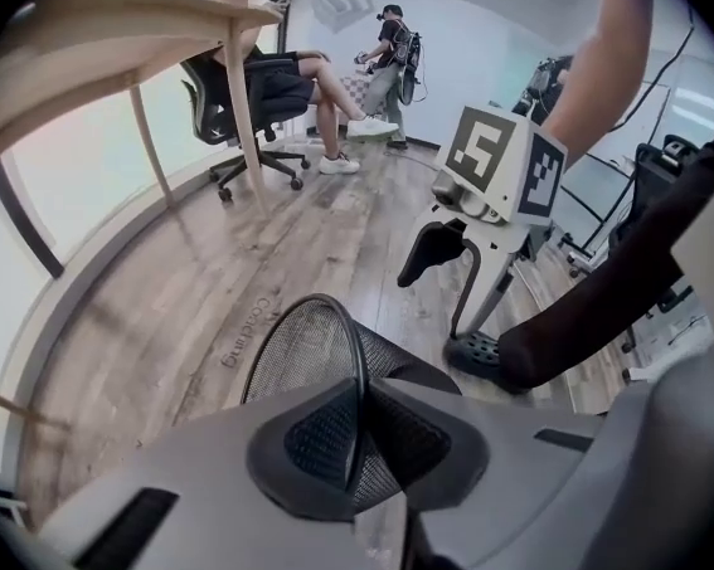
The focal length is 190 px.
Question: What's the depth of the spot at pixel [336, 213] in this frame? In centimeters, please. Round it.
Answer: 83 cm.

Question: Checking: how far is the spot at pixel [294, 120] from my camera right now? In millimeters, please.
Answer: 1509 mm.

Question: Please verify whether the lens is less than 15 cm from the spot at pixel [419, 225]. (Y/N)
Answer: N.

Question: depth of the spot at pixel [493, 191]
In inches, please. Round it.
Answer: 4 in.

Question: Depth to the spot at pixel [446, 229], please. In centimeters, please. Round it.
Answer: 18 cm.

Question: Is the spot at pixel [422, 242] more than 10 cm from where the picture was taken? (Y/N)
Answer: Y.

